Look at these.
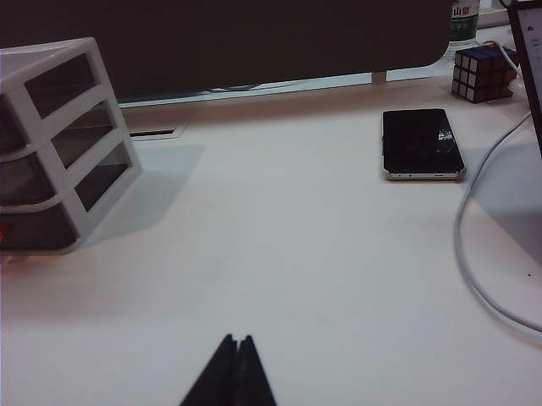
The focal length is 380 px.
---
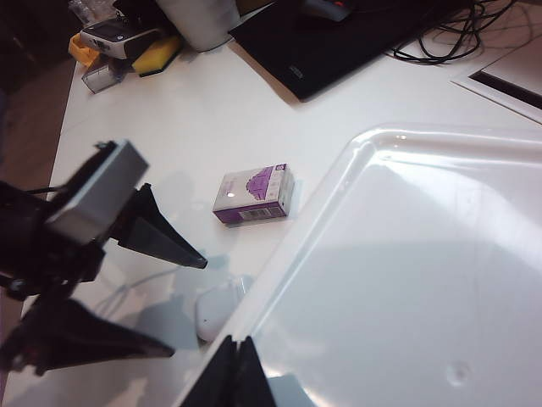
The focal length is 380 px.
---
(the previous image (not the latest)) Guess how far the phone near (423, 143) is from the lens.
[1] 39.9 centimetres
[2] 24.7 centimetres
1
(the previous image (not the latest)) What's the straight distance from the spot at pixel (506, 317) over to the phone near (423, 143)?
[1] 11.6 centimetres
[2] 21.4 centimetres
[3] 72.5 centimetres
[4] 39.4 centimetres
2
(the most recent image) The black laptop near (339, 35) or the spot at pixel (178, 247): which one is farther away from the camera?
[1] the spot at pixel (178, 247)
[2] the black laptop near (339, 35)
2
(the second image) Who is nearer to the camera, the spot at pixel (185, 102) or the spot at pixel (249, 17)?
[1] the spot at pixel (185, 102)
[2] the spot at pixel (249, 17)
1
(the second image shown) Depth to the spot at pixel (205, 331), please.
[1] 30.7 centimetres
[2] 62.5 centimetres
1
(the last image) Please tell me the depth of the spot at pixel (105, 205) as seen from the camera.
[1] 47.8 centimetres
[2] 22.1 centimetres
2
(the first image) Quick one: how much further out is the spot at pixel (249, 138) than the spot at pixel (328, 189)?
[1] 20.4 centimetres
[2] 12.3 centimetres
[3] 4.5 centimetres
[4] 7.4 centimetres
2
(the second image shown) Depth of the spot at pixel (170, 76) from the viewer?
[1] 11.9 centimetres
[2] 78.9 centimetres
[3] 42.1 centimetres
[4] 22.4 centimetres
2
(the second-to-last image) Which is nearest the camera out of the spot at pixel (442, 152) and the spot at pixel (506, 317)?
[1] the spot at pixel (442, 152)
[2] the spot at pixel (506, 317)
2
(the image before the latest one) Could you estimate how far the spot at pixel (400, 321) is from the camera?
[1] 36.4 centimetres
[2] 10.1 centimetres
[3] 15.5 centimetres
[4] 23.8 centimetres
4
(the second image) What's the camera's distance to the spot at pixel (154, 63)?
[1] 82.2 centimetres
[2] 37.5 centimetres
1
